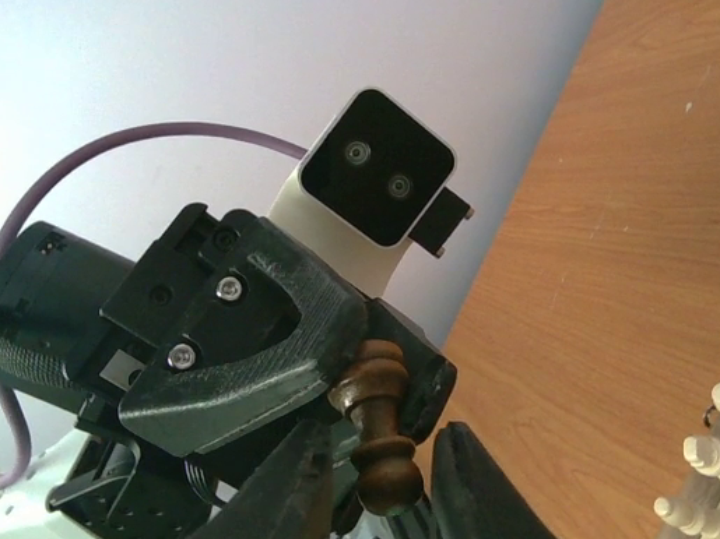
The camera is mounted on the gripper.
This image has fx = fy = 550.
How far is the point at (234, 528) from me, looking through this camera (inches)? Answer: 2.3
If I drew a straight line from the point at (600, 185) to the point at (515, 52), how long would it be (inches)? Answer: 10.9
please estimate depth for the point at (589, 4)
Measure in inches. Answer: 27.2
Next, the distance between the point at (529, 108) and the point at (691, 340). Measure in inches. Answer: 17.3
